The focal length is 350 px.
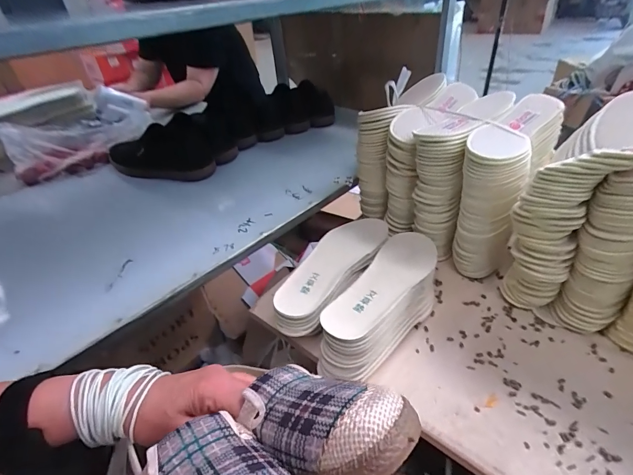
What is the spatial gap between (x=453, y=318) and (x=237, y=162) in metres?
0.548

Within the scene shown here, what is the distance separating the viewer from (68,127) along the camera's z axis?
81.7 cm

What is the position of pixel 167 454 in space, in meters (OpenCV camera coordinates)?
(-0.092, 0.133, 0.213)

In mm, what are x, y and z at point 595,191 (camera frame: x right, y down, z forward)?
(302, -50, 376)

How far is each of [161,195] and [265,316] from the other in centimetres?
41.2

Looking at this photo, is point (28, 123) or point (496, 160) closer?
point (496, 160)

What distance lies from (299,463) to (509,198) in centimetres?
41.0

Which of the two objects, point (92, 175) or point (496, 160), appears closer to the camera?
point (496, 160)

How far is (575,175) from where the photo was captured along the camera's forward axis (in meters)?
0.366

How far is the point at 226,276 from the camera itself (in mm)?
1165

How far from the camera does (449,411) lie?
0.393 meters

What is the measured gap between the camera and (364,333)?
40.9cm

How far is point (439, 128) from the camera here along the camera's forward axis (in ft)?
1.729

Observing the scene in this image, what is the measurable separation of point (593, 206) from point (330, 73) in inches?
33.69

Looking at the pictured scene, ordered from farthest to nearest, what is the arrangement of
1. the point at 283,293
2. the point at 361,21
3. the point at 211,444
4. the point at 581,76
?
the point at 581,76 → the point at 361,21 → the point at 283,293 → the point at 211,444

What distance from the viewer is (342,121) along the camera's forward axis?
0.985m

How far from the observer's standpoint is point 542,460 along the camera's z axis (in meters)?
0.352

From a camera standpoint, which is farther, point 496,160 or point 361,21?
point 361,21

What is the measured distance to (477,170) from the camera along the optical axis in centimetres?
44.5

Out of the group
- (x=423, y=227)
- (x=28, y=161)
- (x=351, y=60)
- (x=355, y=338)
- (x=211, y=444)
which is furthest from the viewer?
(x=351, y=60)

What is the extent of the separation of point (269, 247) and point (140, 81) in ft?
3.244

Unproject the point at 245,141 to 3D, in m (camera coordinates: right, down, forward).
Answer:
(-0.166, -0.223, 0.809)
